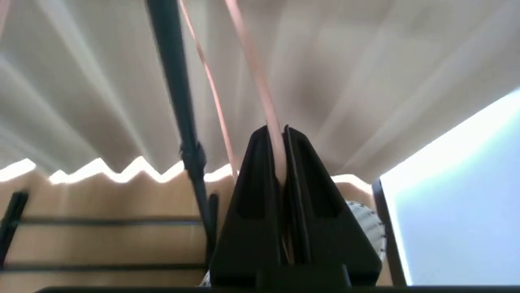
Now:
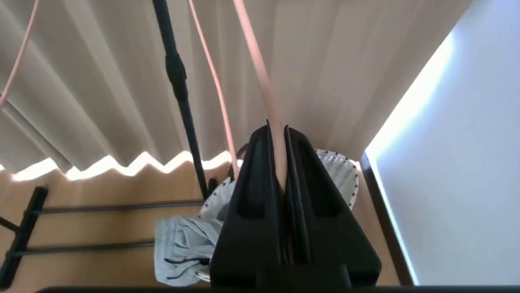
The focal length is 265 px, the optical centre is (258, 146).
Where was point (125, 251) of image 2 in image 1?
[115, 271]
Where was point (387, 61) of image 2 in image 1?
[435, 98]
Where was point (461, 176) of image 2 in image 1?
[498, 245]
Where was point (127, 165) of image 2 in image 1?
[119, 171]
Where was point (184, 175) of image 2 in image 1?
[182, 186]
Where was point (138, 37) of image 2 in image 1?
[139, 54]
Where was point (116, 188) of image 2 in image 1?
[106, 196]
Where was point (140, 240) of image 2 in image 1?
[132, 259]
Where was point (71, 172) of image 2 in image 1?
[56, 174]
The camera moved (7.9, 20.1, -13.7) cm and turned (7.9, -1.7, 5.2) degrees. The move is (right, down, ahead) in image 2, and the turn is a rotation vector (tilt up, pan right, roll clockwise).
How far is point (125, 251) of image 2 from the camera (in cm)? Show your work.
Same point in image 1: (115, 271)
Lens distortion: small
Corrected for the turn = (115, 271) rotated by (-7.9, 1.7, -5.2) degrees = (128, 330)
Shift in y = 330 - 251 = 79 px
Pixels from centre = 330 - 146 = 184 px
Depth = (focal length · move down - pixels from centre · move ahead) / shift = (265 · 20.1 - 184 · (-13.7)) / 79 = (5326.5 - (-2520.8)) / 79 = 7847.3 / 79 = 99.3 cm
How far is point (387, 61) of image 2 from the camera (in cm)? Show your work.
Same point in image 1: (435, 98)
Lens distortion: small
Corrected for the turn = (435, 98) rotated by (-7.9, 1.7, -5.2) degrees = (440, 118)
Shift in y = 118 - 61 = 57 px
Pixels from centre = 118 - 146 = -28 px
Depth = (focal length · move down - pixels from centre · move ahead) / shift = (265 · 20.1 - (-28) · (-13.7)) / 57 = (5326.5 - 383.6) / 57 = 4942.9 / 57 = 86.7 cm
